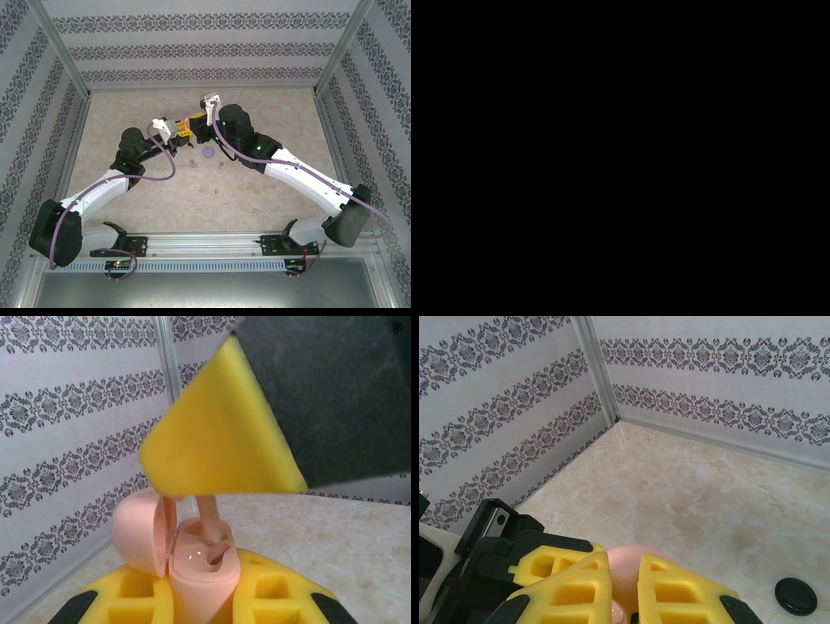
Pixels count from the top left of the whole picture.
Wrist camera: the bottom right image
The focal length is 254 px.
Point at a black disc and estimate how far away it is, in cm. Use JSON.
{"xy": [795, 595], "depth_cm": 34.2}
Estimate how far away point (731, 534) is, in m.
0.449
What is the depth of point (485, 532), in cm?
14.1
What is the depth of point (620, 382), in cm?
76.0
